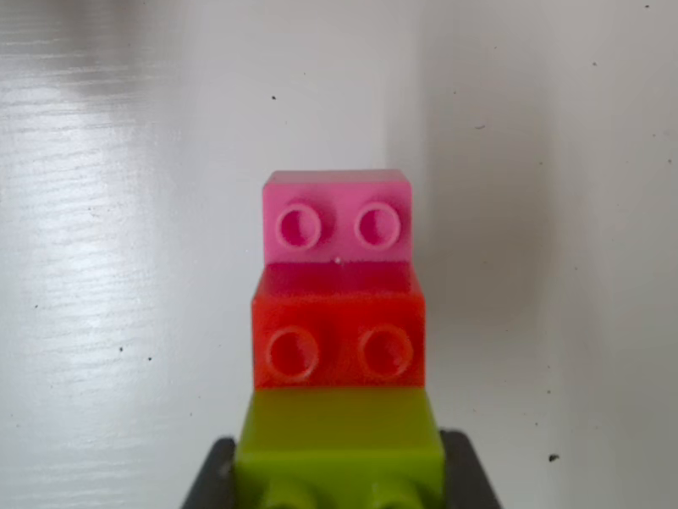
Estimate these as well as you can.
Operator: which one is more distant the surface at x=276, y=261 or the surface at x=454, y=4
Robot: the surface at x=454, y=4
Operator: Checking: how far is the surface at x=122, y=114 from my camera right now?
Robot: about 20.2 cm
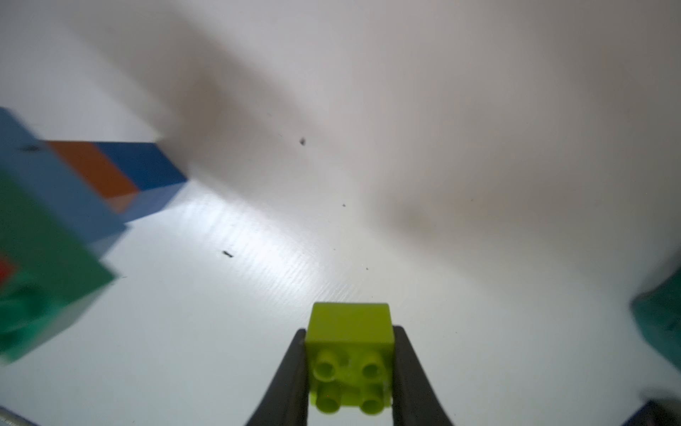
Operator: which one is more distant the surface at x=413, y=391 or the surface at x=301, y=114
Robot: the surface at x=301, y=114
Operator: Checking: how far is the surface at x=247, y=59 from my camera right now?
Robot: about 14.3 cm
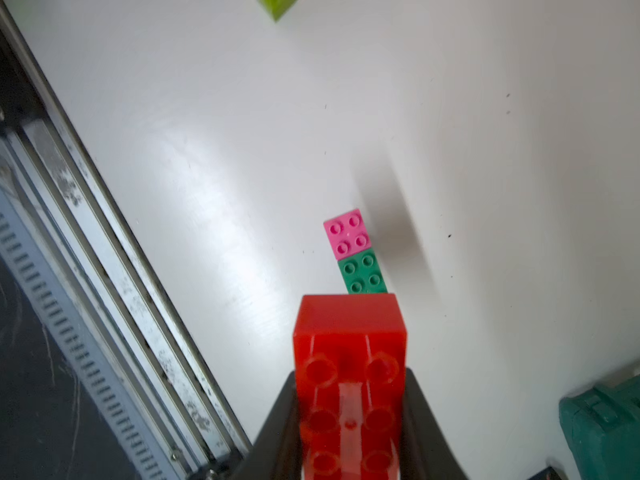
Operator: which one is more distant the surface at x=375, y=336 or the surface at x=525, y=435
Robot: the surface at x=525, y=435
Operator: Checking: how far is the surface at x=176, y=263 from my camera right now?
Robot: about 32.3 cm
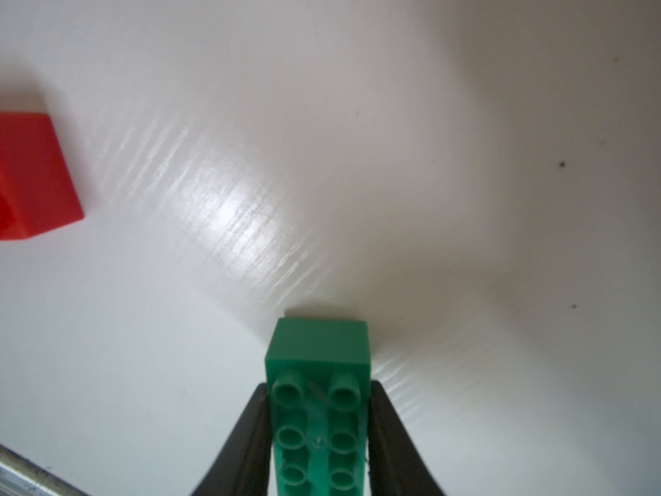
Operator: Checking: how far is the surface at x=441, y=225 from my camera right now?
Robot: about 9.1 cm
